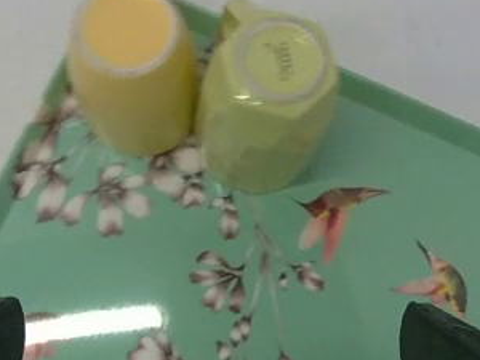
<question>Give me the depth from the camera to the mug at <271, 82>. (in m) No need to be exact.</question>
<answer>Roughly 0.32m.</answer>
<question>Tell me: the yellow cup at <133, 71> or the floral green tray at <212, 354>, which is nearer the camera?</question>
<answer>The yellow cup, by the look of it.</answer>
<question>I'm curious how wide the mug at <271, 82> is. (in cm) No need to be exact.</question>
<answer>7cm</answer>
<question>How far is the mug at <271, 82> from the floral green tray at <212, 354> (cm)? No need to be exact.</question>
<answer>It's about 18cm.</answer>
